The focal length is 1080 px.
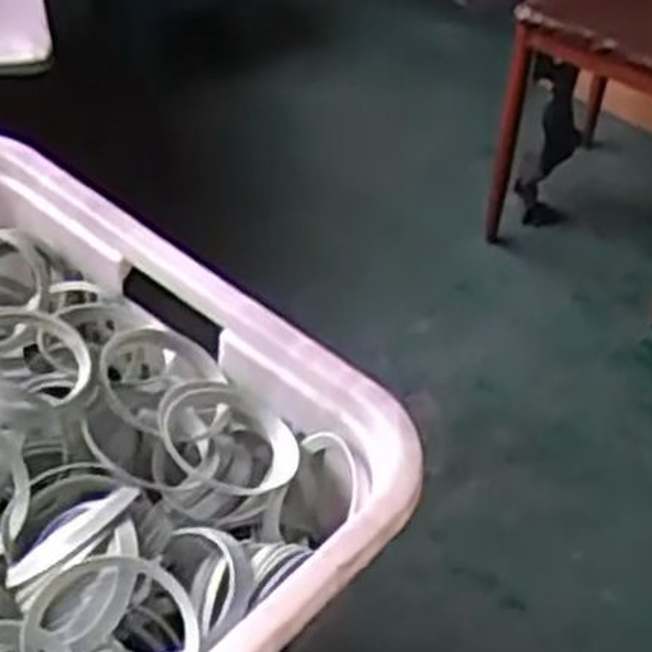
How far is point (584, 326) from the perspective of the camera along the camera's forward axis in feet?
5.204

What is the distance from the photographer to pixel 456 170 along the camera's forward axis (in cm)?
179.2

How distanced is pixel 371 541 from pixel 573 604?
2.179 ft

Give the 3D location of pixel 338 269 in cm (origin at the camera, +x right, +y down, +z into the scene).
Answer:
(2.1, -9.0, 179.4)

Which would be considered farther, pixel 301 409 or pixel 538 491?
pixel 538 491

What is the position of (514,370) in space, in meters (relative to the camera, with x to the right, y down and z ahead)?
(0.265, 0.063, 1.517)

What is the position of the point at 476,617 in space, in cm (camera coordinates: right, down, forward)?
(18.5, 35.9, 130.2)

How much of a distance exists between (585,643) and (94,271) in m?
0.750

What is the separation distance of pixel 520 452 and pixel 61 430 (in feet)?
2.525

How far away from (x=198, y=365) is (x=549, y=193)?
92.6 cm

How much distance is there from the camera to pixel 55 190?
0.959 metres

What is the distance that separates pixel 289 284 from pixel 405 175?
0.263 metres

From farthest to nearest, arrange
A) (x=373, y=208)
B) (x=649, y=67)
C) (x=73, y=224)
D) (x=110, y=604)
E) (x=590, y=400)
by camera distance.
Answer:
1. (x=373, y=208)
2. (x=590, y=400)
3. (x=649, y=67)
4. (x=73, y=224)
5. (x=110, y=604)

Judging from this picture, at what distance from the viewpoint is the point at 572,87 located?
1.611m

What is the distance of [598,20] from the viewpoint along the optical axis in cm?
138.1

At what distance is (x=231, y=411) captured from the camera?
0.908 metres

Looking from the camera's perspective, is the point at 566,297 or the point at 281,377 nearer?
the point at 281,377

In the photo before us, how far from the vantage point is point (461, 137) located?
5.934 feet

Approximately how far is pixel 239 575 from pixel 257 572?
0.013 m

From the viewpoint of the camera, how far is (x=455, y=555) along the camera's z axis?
53.26 inches

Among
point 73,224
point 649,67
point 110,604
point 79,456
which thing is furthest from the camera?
point 649,67

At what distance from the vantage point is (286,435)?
35.55 inches

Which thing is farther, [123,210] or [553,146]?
[553,146]
